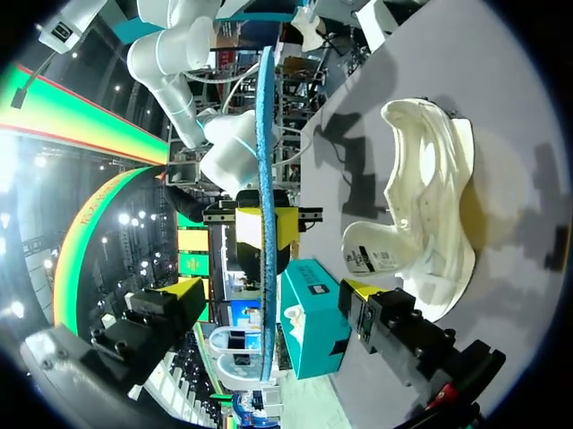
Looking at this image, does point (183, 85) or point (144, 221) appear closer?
point (183, 85)

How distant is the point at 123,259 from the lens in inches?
161.90

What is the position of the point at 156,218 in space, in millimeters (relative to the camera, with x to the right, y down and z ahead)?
(-4512, 175, 5883)

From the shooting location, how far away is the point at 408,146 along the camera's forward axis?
188mm

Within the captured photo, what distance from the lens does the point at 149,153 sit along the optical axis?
14.762 ft

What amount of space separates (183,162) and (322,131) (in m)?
1.992

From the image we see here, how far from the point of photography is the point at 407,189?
19.7 cm

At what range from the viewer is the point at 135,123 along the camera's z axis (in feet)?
13.665

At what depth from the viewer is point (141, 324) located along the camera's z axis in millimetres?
50

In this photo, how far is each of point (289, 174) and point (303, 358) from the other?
2279 millimetres

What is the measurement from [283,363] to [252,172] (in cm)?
298.0

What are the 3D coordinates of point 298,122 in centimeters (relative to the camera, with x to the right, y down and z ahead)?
(26.8, -129.9, 248.5)

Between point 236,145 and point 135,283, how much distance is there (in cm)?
677.0

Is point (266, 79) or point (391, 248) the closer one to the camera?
point (266, 79)

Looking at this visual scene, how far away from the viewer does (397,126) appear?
177 millimetres

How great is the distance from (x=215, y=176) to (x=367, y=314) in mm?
341

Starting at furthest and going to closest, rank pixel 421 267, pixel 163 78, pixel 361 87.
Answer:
pixel 361 87 → pixel 163 78 → pixel 421 267

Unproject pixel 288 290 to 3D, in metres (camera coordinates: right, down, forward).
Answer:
(0.038, 0.329, 0.761)

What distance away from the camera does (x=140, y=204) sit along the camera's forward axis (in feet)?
15.971

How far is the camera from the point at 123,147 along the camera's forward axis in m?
3.390

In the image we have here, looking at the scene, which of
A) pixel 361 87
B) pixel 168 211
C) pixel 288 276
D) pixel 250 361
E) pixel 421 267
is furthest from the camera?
pixel 168 211

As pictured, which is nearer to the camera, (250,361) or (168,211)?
(250,361)

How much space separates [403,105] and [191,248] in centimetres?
743.2
